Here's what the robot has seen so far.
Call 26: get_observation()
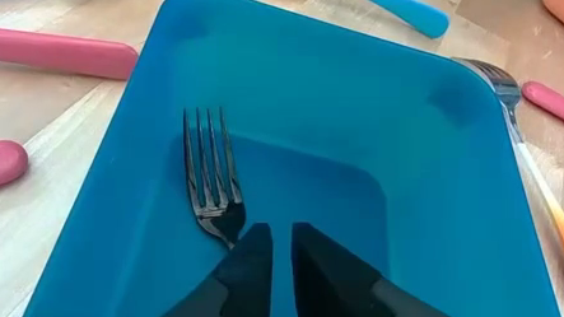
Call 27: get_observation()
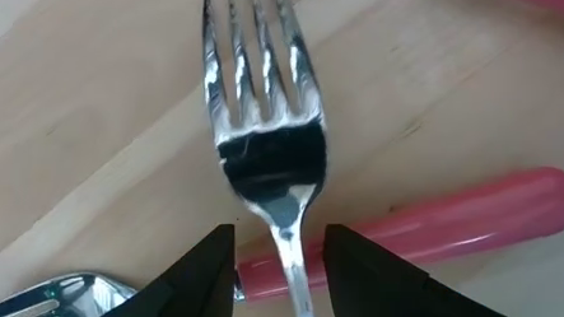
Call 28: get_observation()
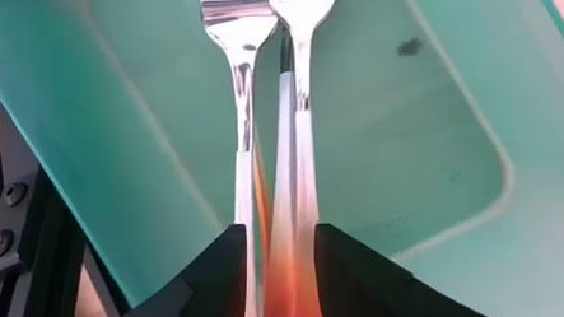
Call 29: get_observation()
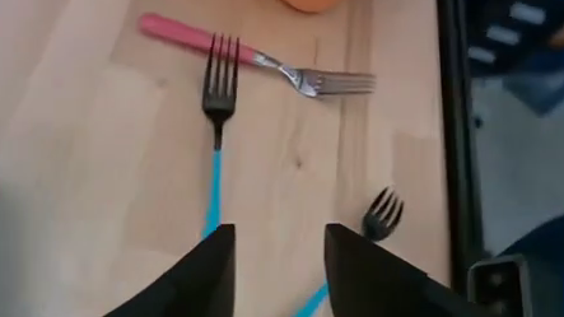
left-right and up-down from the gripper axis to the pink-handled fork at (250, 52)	0.00 meters to the left and 0.03 meters up
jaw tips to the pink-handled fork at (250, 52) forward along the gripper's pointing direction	0.25 meters
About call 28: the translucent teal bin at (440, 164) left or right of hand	right
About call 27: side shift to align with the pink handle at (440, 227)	0.05 meters to the right
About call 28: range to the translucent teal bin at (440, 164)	0.16 meters
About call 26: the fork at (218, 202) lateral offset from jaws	0.02 meters to the left
